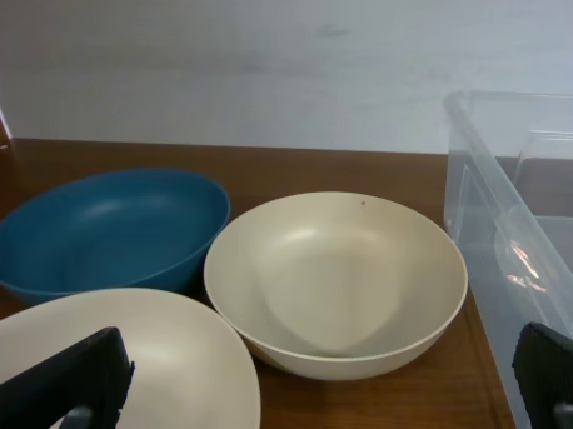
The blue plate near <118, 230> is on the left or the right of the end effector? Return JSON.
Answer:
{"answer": "left"}
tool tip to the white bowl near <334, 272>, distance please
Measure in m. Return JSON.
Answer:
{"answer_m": 0.279}
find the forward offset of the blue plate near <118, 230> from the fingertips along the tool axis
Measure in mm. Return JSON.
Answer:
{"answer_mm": 299}
